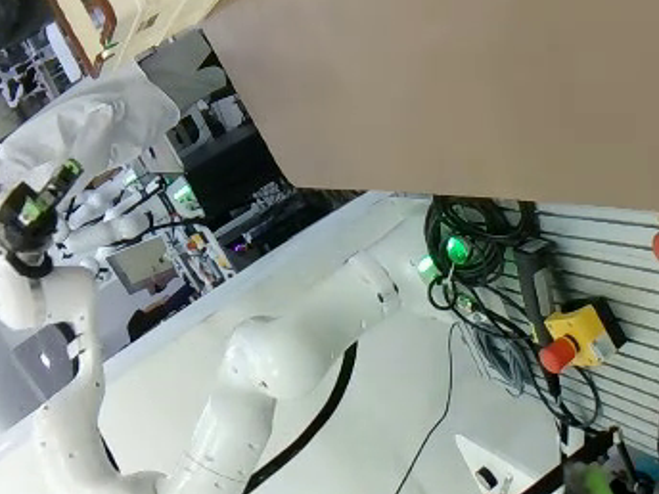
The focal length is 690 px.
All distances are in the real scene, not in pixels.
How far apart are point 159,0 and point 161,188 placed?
2.356 meters

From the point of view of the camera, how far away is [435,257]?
102.0 centimetres

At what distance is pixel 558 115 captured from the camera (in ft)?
1.689

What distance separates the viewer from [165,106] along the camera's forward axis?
1.976m

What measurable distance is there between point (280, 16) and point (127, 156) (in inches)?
49.41

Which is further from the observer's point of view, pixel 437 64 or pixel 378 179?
pixel 378 179

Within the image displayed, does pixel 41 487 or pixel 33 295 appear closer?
pixel 33 295

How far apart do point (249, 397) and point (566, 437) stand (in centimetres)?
54.1

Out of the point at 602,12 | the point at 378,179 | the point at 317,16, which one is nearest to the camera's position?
the point at 602,12

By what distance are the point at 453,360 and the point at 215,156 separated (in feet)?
4.301

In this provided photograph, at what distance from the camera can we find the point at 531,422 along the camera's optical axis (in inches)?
47.26

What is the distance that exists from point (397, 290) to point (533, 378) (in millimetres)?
280

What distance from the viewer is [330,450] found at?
210.6 cm

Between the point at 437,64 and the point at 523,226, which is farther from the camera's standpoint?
the point at 523,226

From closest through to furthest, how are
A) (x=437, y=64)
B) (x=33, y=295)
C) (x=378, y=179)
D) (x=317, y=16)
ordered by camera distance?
(x=437, y=64) → (x=317, y=16) → (x=378, y=179) → (x=33, y=295)

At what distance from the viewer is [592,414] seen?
100.9cm

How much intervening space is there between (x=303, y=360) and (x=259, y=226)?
2.875 metres

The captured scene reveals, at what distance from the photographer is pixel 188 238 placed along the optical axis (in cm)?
334.3

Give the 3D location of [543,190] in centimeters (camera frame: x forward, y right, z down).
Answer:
(58.8, 18.8, -5.2)

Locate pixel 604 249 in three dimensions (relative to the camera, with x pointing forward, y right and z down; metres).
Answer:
(0.778, 0.328, 0.000)

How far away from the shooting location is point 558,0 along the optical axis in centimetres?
44.2

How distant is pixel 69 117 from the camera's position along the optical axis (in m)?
1.845

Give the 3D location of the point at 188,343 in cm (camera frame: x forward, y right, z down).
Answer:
(191.4, -40.3, 26.9)
